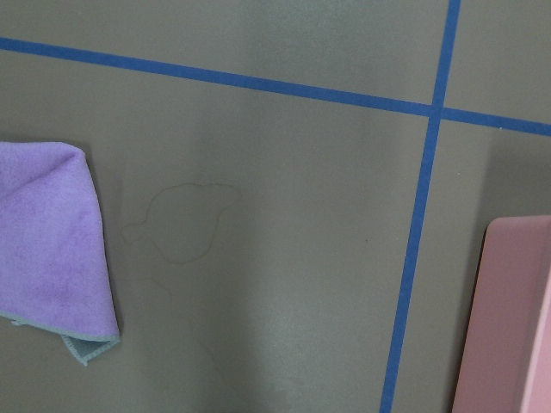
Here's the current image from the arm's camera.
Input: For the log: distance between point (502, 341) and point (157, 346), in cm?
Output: 27.0 centimeters
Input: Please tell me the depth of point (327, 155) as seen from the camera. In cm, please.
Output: 33.7 centimeters
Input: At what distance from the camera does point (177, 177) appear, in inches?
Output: 13.3 inches
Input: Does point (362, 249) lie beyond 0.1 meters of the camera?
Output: yes
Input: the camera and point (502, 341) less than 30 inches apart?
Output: yes
